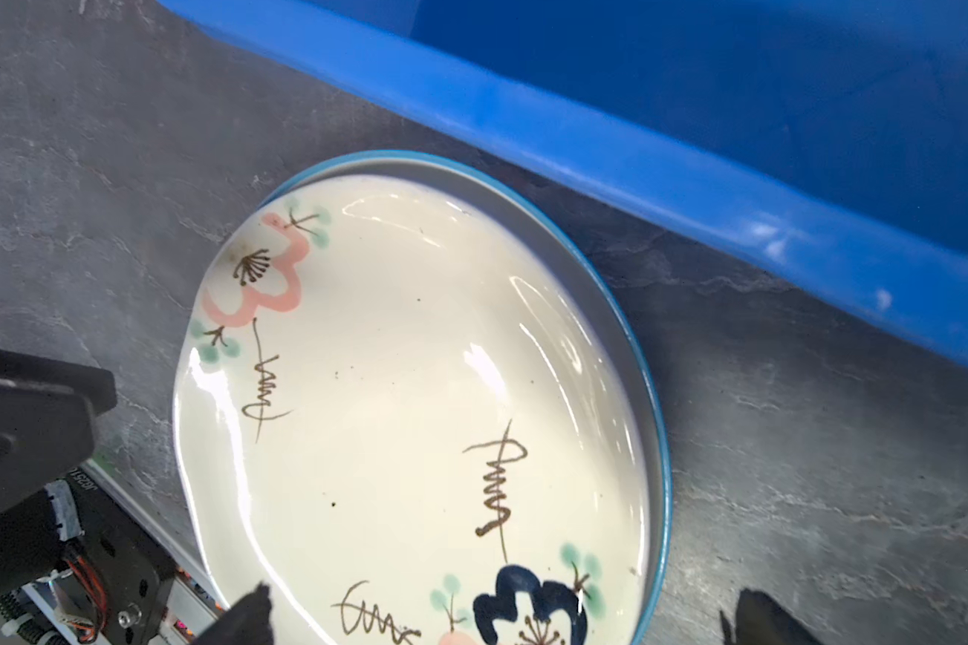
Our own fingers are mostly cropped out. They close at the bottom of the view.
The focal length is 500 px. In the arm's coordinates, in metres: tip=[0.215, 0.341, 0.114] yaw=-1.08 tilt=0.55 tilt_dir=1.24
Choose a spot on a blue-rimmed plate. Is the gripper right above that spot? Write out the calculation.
Blue-rimmed plate: pixel (661, 447)
Where the gripper would land: (580, 495)
Error right in the picture ≈ 0.024 m
Error up in the picture ≈ 0.017 m
Picture right, in the arm's axes = (cos(yaw), sin(yaw)) = (cos(-1.08), sin(-1.08)) = (0.471, -0.882)
Picture up, in the arm's axes = (-sin(yaw), cos(yaw)) = (0.882, 0.471)
Move = error right · picture right + error up · picture up = 0.024 · (0.471, -0.882) + 0.017 · (0.882, 0.471) = (0.026, -0.013) m
New position = tip + move = (0.215, 0.341) + (0.026, -0.013) = (0.241, 0.328) m
Length of the move = √(0.026² + (-0.013)²) = 0.029 m
Lined up (within 0.02 m)? 0.029 ≥ 0.02, so no
